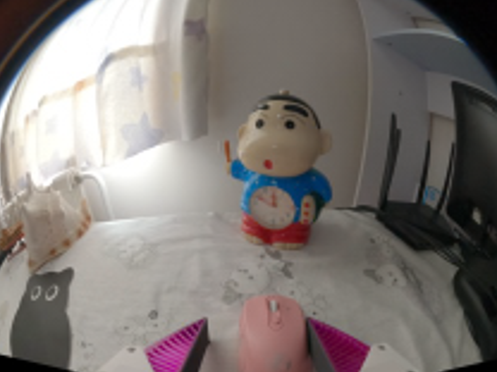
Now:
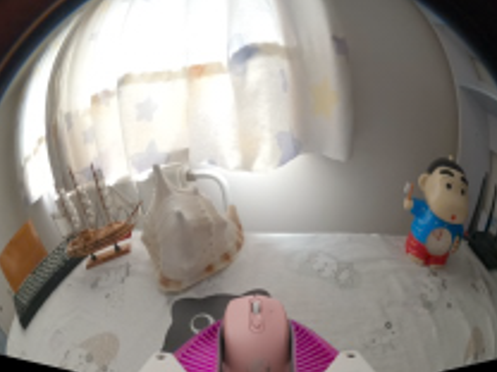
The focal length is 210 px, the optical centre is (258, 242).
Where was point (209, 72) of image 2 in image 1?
[86, 85]
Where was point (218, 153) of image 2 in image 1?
[89, 154]
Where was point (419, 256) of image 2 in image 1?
[252, 232]
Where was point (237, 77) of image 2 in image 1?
[98, 85]
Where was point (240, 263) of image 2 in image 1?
[74, 247]
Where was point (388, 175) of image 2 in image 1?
hidden
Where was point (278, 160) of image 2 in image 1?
[125, 152]
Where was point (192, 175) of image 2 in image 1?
[79, 177]
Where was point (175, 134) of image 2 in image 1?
[71, 142]
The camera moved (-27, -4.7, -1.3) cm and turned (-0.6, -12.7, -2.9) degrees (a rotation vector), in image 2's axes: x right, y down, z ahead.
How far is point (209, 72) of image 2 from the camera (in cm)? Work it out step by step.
Match in image 1: (86, 85)
Lens distortion: too large to triangulate
Depth ~ 37.2 cm
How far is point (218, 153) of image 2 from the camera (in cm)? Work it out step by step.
Match in image 1: (89, 154)
Lens distortion: too large to triangulate
Depth ~ 51.7 cm
